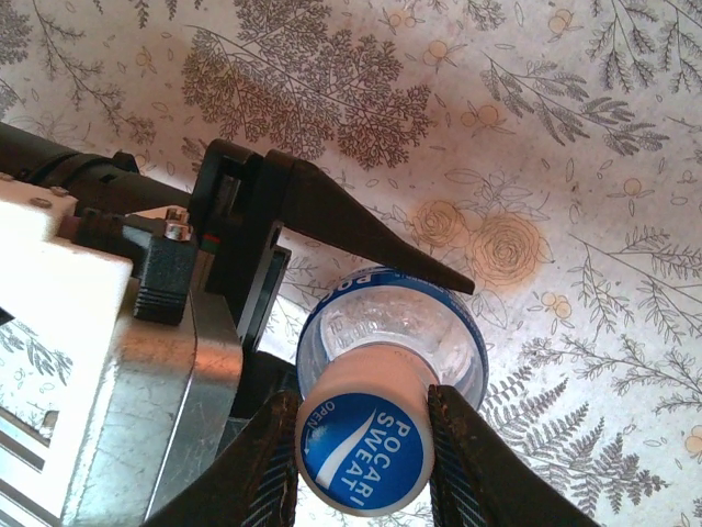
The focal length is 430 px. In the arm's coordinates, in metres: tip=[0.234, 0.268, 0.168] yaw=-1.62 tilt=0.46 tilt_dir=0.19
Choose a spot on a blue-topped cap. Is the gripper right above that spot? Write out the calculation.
Blue-topped cap: pixel (365, 455)
Where the gripper would land: (361, 410)
Offset right in the image: about 0.002 m
Offset up in the image: about -0.006 m
Image right, in the arm's axes = (cos(yaw), sin(yaw)) = (cos(-1.62), sin(-1.62)) = (-0.049, -0.999)
Image up, in the arm's axes = (-sin(yaw), cos(yaw)) = (0.999, -0.049)
Move = offset right * image right + offset up * image up = 0.002 * (-0.049, -0.999) + (-0.006) * (0.999, -0.049) = (-0.006, -0.002) m
Target = tip + move = (0.234, 0.268) + (-0.006, -0.002) = (0.228, 0.266) m
Distance to move = sqrt((-0.006)^2 + (-0.002)^2) = 0.006 m
Lined up (within 0.02 m)? 0.006 < 0.02, so yes
